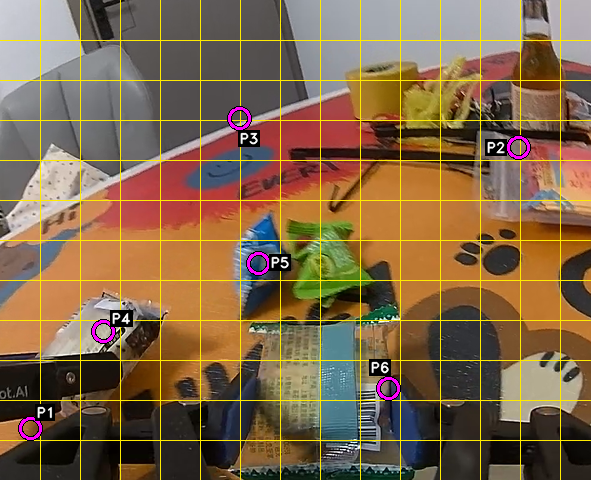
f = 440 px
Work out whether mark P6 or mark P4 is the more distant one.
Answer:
mark P4
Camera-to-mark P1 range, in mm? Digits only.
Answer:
225
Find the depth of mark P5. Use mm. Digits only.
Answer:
250
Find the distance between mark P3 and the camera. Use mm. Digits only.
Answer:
2010
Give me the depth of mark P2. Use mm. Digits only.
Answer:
313
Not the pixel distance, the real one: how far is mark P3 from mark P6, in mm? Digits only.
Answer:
1997
